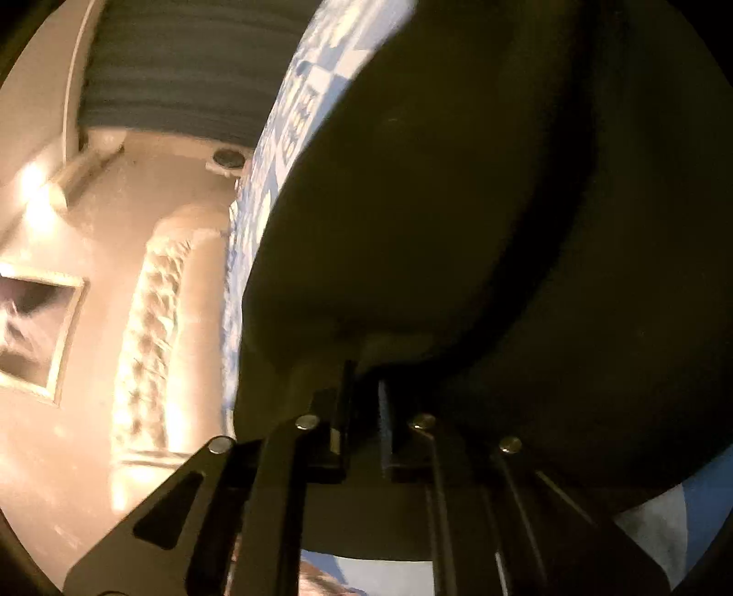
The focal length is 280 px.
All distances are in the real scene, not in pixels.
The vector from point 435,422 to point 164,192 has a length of 271.8 cm.
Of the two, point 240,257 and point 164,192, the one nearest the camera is point 240,257.
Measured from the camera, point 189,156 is 236.1 cm away.
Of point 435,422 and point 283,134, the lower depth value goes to point 435,422.
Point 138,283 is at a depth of 124.9 cm.
